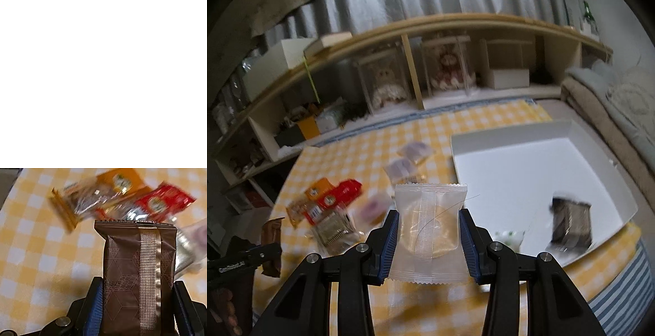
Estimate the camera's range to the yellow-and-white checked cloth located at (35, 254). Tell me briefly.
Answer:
Around 0.252 meters.
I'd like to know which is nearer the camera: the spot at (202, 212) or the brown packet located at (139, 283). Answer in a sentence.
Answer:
The brown packet located at (139, 283) is closer to the camera.
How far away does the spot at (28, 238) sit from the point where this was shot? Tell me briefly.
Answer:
0.259 meters.
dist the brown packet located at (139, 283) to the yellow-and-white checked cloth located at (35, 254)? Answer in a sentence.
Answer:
They're about 0.177 meters apart.
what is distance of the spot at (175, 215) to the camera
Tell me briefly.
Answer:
Depth: 0.294 meters.
